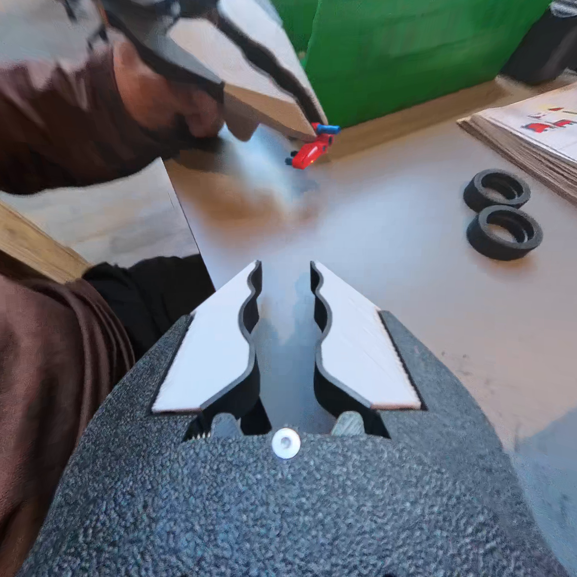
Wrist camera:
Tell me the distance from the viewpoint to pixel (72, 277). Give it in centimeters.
62.7
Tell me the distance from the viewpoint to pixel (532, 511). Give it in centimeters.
11.0
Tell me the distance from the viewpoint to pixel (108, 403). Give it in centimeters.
6.3
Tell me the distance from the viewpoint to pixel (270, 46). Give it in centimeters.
15.5
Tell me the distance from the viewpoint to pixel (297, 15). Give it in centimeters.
31.0
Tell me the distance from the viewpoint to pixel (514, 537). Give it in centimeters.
4.3
